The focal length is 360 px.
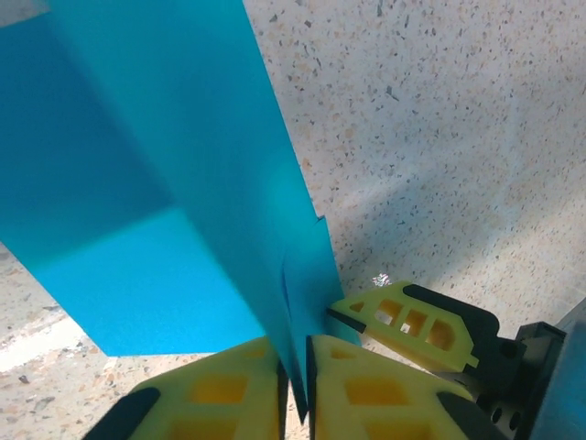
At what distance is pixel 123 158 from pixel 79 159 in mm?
11

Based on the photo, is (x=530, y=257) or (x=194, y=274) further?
(x=530, y=257)

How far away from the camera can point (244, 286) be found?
0.443 ft

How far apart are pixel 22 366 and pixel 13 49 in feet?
0.30

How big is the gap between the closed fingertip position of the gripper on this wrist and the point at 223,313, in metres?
0.05

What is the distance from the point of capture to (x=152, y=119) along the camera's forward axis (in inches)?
3.91

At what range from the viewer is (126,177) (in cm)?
10.0

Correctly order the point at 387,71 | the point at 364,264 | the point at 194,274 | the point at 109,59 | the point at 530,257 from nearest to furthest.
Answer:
the point at 109,59, the point at 194,274, the point at 387,71, the point at 364,264, the point at 530,257

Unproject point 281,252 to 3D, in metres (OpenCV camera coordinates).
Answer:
(-0.005, 0.013, 0.143)

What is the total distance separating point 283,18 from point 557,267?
34.4 cm

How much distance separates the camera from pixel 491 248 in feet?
0.82

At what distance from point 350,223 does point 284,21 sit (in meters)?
0.09

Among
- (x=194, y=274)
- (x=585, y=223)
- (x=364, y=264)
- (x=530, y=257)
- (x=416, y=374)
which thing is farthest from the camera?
(x=585, y=223)

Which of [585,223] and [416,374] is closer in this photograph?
[416,374]

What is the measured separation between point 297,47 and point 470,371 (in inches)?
5.27

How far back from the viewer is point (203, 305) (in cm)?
12.8

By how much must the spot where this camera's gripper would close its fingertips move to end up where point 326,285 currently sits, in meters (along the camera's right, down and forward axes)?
(0.014, -0.003, 0.075)

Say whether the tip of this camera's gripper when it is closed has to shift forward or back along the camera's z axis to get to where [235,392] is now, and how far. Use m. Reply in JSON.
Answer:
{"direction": "back", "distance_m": 0.025}

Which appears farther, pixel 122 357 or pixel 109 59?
pixel 122 357

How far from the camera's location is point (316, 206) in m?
0.15

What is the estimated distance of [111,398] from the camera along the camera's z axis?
131 mm

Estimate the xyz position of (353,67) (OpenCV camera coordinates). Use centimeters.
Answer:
(2.4, -6.1, 14.2)

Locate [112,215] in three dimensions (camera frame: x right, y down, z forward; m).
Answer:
(-0.052, -0.001, 0.102)

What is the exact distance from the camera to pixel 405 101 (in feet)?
0.53

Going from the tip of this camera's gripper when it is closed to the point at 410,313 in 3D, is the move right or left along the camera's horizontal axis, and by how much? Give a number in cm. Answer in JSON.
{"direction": "right", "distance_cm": 4.9}

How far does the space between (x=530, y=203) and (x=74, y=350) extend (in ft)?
0.96

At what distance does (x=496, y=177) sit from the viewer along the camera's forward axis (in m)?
0.23
